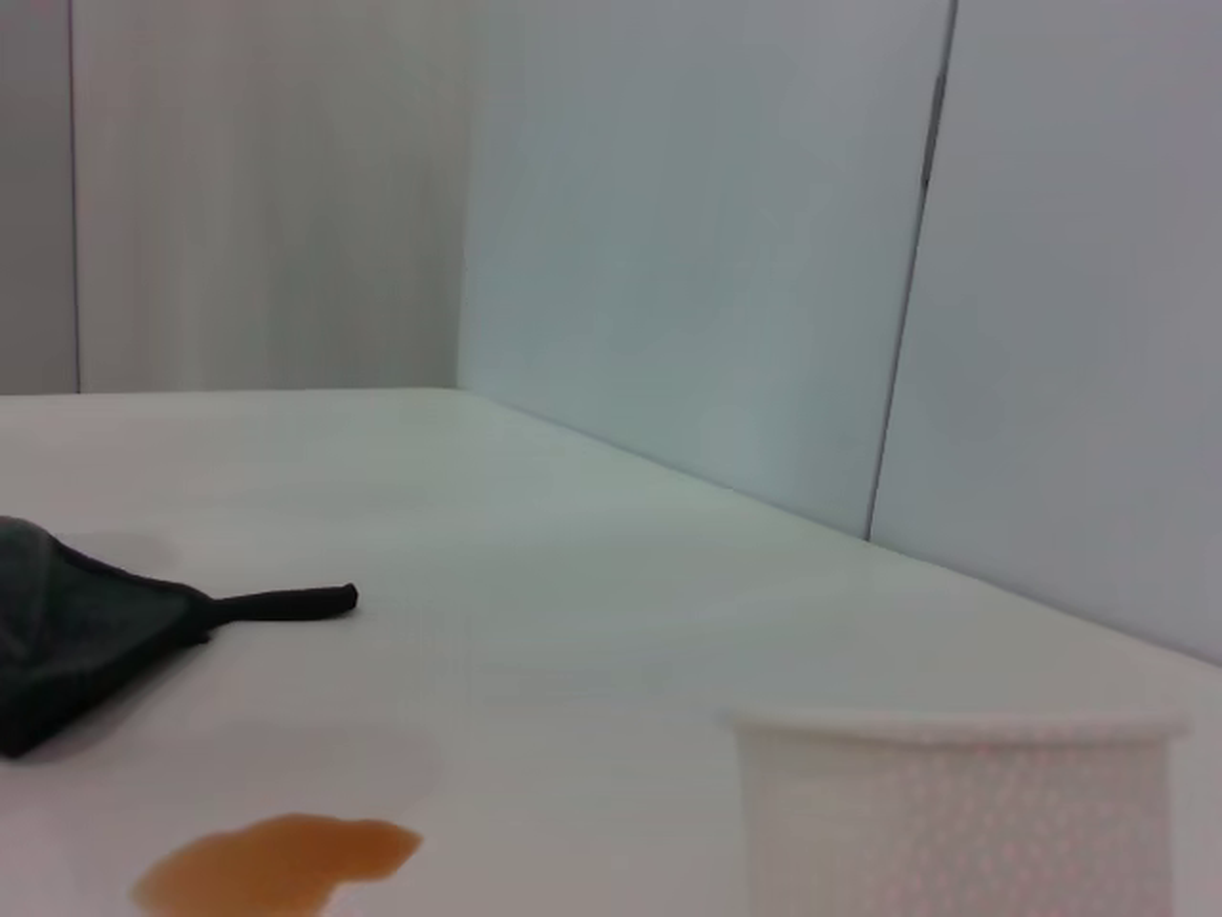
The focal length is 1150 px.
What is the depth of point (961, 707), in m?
0.383
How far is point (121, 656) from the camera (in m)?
0.331
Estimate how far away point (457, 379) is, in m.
0.852
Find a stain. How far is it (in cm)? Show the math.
Location: (281, 868)
Edge pixels: (157, 865), (401, 865)
Span in the image = 401 - 157 = 244 px
True span: about 5.4 cm
Depth = focal length * true span / span in the image = 1150 * 5.4 / 244 = 25.5 cm
